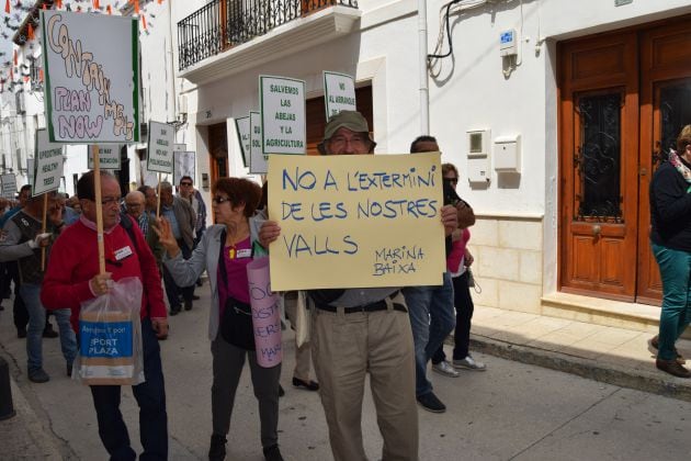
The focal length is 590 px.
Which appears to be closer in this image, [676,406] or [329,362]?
[329,362]

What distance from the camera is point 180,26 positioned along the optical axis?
1318 centimetres

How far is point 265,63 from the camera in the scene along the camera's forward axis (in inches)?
420

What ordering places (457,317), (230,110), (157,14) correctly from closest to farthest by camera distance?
(457,317)
(230,110)
(157,14)

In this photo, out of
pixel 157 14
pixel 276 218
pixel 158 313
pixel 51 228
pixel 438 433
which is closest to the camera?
pixel 276 218

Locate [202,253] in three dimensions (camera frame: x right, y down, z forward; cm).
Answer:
(-83, 13, 343)

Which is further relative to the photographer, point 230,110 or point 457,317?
point 230,110

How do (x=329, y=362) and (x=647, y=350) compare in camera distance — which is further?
(x=647, y=350)

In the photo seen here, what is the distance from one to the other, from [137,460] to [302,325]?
1821 millimetres

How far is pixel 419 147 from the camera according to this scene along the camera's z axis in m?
3.91

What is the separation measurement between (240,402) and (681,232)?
3502mm

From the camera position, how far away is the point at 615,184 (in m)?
6.10

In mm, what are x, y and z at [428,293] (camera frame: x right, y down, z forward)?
(554, 422, 3947)

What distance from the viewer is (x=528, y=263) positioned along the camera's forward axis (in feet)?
21.2

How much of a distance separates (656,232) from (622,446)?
1670 millimetres

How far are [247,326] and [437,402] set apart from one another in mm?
1661

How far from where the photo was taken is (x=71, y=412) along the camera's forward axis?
4.52m

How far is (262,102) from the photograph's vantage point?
5.30 meters

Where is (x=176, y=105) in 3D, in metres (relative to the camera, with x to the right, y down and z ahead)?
(-4.02, -2.95, 14.00)

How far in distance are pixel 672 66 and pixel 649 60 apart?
24cm

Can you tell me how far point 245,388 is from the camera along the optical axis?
4.86 metres

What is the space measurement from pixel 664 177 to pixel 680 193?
0.16m

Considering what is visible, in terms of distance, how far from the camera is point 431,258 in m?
2.59
